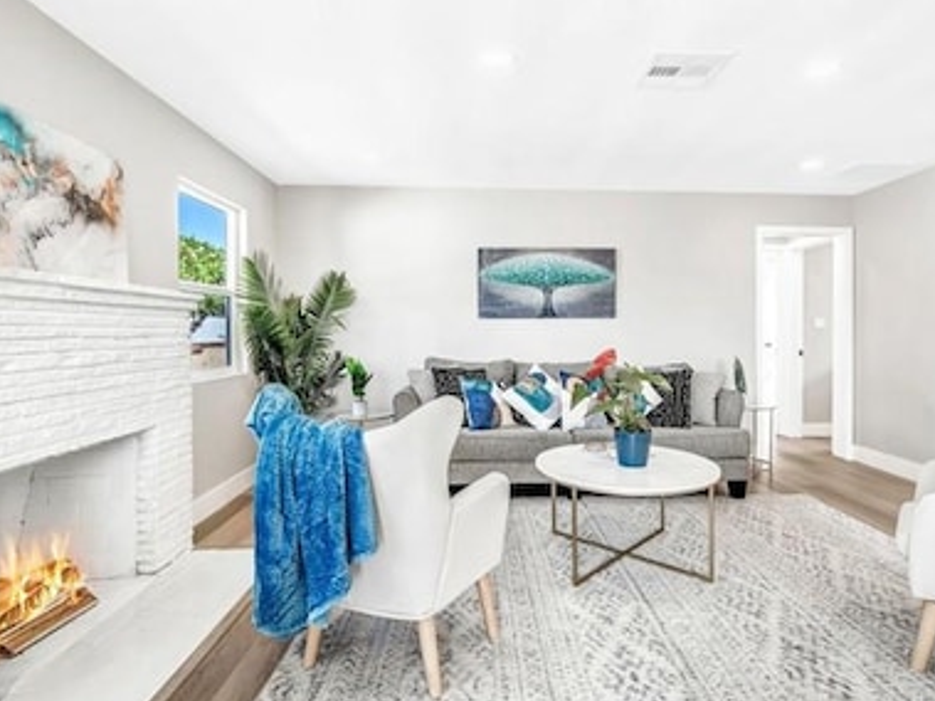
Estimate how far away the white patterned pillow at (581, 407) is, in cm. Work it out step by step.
Opposite edges: (579, 377), (572, 430)
Actual span ≈ 38.2 cm
Span in pixels = √((579 − 572)² + (430 − 377)²) = 53 px
Focal length ≈ 610 px
Depth = focal length × actual span / span in pixels = 610 × 38.2 / 53 = 439.7 cm
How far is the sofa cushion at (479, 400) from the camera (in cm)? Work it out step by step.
Opposite edges: (476, 377), (484, 430)
Actual span ≈ 38.1 cm
Span in pixels = √((484 − 476)² + (430 − 377)²) = 54 px
Depth = focal length × actual span / span in pixels = 610 × 38.1 / 54 = 430.4 cm
